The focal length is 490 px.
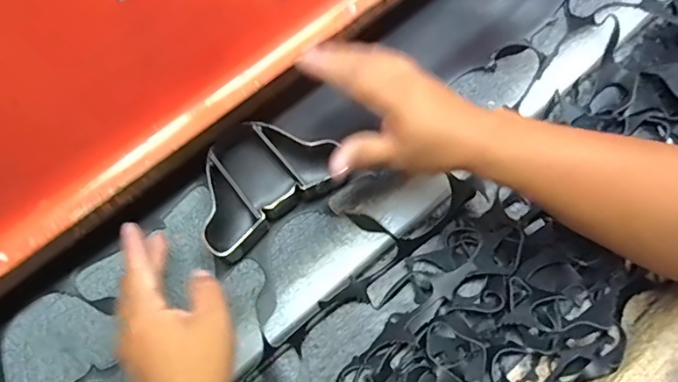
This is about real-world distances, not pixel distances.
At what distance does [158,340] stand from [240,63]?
0.241 m

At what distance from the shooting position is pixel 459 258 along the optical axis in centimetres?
46.0

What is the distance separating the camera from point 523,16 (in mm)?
519

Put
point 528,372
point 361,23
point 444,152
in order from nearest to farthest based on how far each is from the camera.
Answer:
1. point 444,152
2. point 528,372
3. point 361,23

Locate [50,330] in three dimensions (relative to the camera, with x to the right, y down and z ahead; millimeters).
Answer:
(-243, 117, 415)

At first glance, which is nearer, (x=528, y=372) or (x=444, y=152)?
(x=444, y=152)

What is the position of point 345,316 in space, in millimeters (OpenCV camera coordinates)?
(6, 114, 446)

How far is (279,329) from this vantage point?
41.1cm

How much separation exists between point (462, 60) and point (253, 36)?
0.214 m

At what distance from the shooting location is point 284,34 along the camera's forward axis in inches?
17.18

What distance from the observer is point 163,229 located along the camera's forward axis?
447 mm

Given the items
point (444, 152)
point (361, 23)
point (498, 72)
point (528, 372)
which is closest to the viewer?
point (444, 152)

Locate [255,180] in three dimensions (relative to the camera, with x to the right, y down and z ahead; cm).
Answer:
(-7.5, -0.9, 44.4)

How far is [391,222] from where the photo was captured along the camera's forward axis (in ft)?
1.444

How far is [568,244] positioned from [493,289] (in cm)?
7.8

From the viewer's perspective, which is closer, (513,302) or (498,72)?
(513,302)

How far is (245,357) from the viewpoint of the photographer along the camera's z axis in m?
0.399

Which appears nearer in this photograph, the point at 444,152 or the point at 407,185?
the point at 444,152

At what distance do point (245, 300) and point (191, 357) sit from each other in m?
0.099

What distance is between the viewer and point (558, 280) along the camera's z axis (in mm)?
435

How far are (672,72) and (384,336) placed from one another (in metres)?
0.393

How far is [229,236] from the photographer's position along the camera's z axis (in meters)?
0.427

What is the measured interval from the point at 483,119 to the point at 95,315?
35.5 cm
